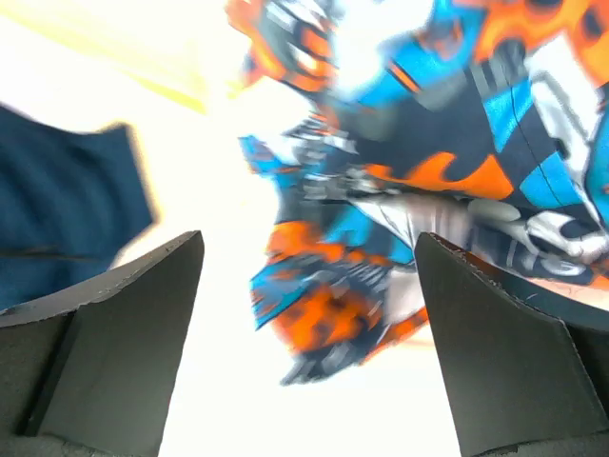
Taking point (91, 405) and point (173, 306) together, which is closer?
point (91, 405)

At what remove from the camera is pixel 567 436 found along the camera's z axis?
0.062 meters

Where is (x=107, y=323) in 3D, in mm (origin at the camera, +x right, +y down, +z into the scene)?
(-45, 22, 77)

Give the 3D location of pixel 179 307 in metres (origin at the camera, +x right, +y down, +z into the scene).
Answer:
(-0.044, 0.028, 0.119)

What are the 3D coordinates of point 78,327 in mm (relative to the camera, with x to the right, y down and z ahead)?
(-45, 20, 68)

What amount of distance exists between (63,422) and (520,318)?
0.308 ft

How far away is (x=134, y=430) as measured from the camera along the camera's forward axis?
0.303 ft

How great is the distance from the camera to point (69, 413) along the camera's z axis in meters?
0.066

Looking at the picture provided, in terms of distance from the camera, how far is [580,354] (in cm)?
6.0

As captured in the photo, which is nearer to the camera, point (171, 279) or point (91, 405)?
point (91, 405)

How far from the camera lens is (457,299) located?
110mm

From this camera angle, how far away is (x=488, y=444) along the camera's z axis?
0.090 meters

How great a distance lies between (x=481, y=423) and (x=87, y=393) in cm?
9.5

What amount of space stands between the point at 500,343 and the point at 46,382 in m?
0.095

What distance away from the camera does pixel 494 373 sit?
0.087 metres

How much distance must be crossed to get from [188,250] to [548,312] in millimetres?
105

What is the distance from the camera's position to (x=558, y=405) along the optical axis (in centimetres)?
6.4

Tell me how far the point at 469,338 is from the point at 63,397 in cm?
9.8

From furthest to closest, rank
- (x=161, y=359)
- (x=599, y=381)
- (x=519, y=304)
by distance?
(x=161, y=359) > (x=519, y=304) > (x=599, y=381)

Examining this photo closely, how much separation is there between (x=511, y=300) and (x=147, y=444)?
0.346 feet

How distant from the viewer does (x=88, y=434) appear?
7.3 cm

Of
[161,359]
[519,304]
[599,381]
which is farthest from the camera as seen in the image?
[161,359]

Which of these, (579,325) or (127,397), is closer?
(579,325)
